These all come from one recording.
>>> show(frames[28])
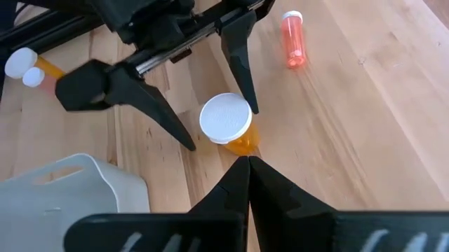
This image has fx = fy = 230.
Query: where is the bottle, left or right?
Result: right
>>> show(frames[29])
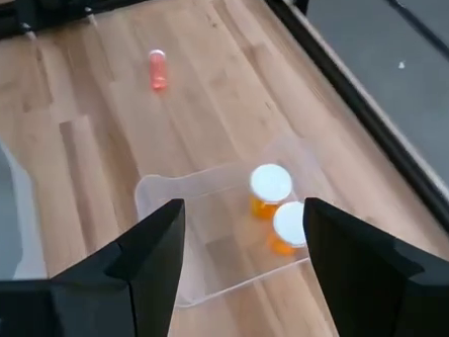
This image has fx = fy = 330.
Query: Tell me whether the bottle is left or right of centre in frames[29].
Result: left
